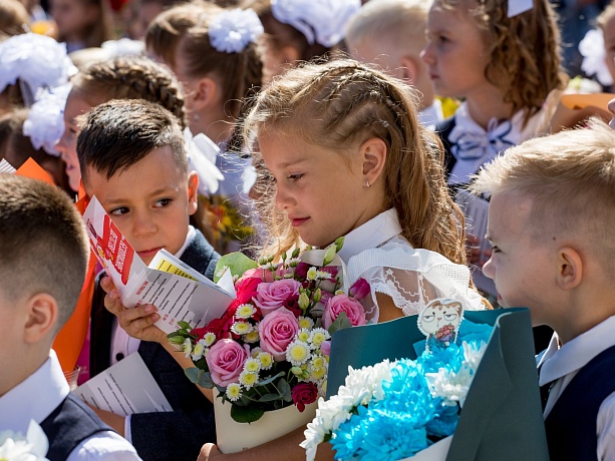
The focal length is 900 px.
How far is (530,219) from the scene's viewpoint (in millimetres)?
2031

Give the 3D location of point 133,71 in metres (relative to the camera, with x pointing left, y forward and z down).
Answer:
(0.71, 3.70, -0.65)

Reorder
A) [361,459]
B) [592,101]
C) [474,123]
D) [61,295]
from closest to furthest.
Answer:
[361,459] < [61,295] < [592,101] < [474,123]

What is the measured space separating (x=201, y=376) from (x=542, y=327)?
3.00 feet

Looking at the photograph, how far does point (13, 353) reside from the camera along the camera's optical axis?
1946 millimetres

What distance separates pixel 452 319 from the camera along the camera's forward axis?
6.21 ft

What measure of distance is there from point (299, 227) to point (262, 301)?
338 mm

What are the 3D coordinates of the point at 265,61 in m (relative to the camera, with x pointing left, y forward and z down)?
(0.23, 4.89, -0.92)

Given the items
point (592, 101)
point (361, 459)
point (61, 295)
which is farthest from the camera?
point (592, 101)

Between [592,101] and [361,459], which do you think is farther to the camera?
[592,101]

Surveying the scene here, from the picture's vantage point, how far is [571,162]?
79.1 inches

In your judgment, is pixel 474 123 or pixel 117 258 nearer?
pixel 117 258

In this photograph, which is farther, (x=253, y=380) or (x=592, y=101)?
(x=592, y=101)

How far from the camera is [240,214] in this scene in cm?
401

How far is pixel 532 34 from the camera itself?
4.09 meters

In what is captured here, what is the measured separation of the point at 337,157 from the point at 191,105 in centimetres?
219

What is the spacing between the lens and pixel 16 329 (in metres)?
1.94

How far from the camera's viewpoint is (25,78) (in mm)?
4592

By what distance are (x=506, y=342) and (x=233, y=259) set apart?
1.02m

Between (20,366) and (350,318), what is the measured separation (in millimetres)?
777

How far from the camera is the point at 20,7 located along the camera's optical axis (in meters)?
6.54

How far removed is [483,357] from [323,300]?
2.33ft

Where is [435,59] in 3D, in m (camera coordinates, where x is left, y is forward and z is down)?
(-0.60, 4.24, -0.80)
